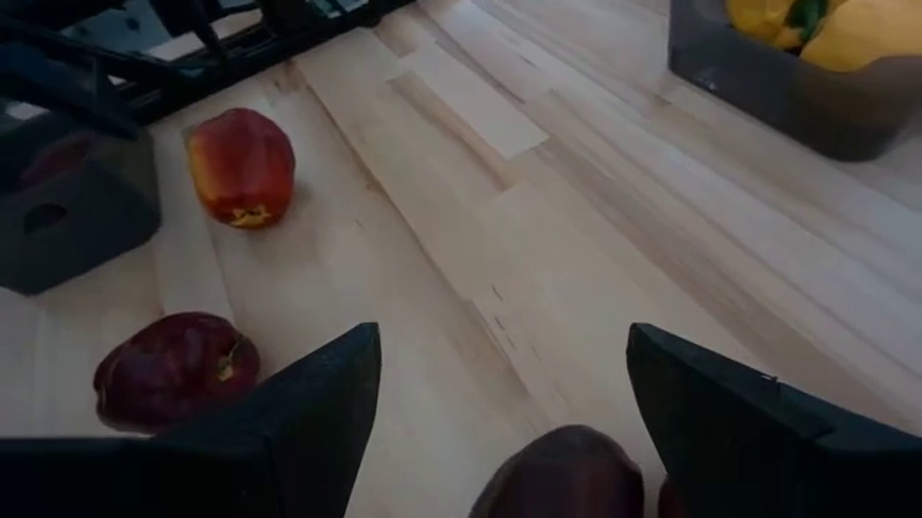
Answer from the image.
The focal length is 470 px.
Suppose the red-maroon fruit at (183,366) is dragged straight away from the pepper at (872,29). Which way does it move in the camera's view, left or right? Left.
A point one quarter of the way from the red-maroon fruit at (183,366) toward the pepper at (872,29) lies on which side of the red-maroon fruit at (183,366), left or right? Right.
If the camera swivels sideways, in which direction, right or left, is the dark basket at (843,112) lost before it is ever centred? Left.
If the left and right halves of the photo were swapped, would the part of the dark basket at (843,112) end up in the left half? Yes.
